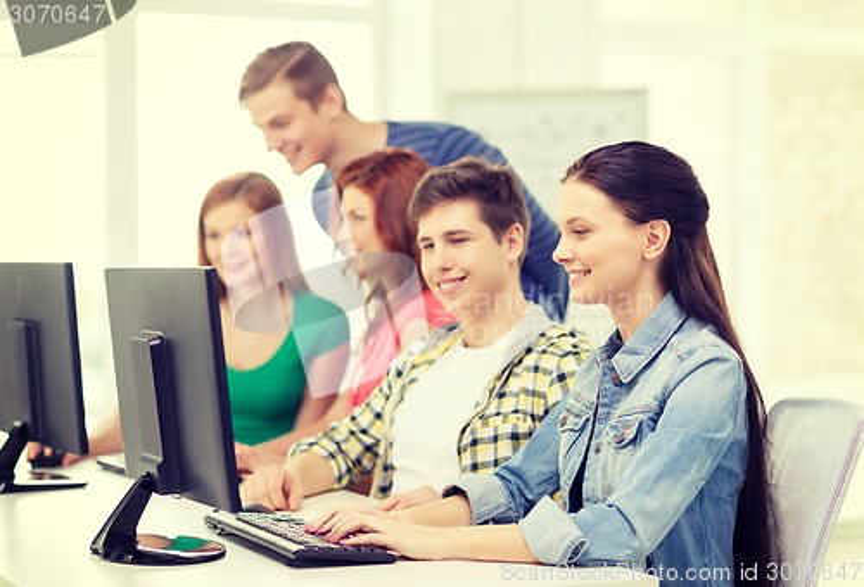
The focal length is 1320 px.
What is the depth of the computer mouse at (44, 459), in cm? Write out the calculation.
Edges: (29, 461), (63, 460)
Real size ≈ 8.1 cm
Size in pixels = √((63 − 29)² + (461 − 460)²) = 34 px
Distance = focal length × real size / size in pixels = 1320 × 8.1 / 34 = 314.5 cm
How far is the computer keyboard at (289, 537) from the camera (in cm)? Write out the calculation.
Edges: (204, 519), (397, 558)
Real size ≈ 30.3 cm
Size in pixels = √((397 − 204)² + (558 − 519)²) = 197 px
Distance = focal length × real size / size in pixels = 1320 × 30.3 / 197 = 203.0 cm
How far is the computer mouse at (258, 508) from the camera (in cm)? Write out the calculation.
Edges: (242, 509), (273, 510)
Real size ≈ 5.9 cm
Size in pixels = √((273 − 242)² + (510 − 509)²) = 31 px
Distance = focal length × real size / size in pixels = 1320 × 5.9 / 31 = 251.2 cm
